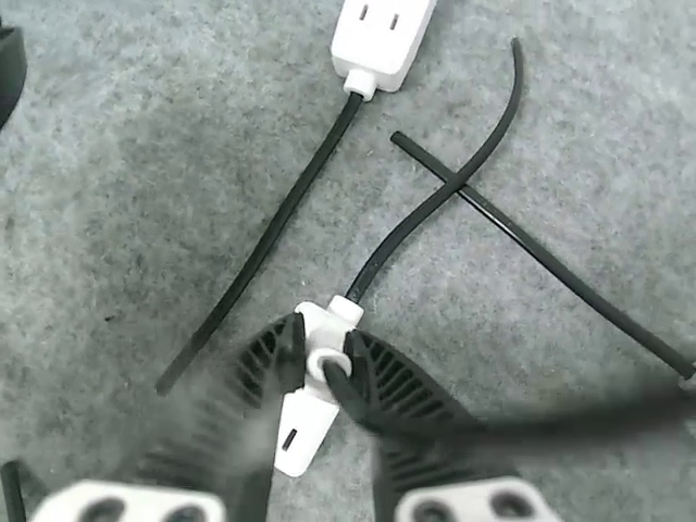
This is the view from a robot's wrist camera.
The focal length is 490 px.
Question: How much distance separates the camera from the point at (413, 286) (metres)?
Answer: 0.179

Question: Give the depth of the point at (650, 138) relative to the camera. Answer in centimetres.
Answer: 18.5

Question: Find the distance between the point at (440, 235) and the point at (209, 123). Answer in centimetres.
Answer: 9.9

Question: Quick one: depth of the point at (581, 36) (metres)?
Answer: 0.193

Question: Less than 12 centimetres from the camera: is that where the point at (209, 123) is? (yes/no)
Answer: No

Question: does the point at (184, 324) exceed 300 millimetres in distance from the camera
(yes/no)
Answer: No

